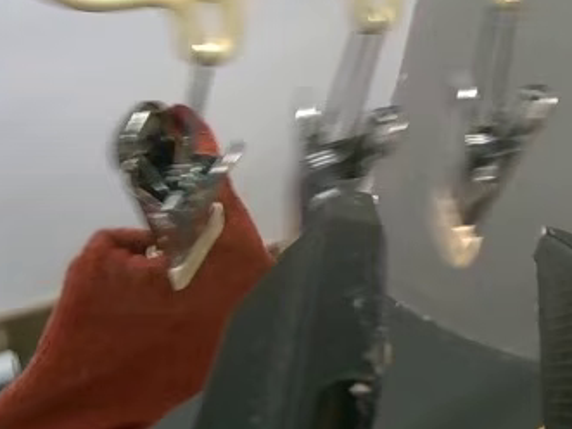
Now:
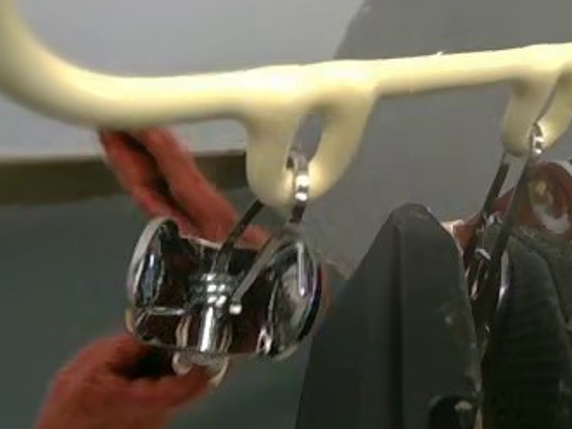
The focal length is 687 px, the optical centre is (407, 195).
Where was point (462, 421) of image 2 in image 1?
on the gripper
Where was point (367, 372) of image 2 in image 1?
on the gripper
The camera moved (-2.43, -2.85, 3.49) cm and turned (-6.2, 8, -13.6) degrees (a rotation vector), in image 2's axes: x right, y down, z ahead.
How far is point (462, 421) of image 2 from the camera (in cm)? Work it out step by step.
Match in image 1: it moves with the camera, so can't triangulate
Depth by eye ~ 6.4 cm
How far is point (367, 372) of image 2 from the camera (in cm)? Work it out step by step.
Match in image 1: it moves with the camera, so can't triangulate
Depth by eye ~ 6.5 cm
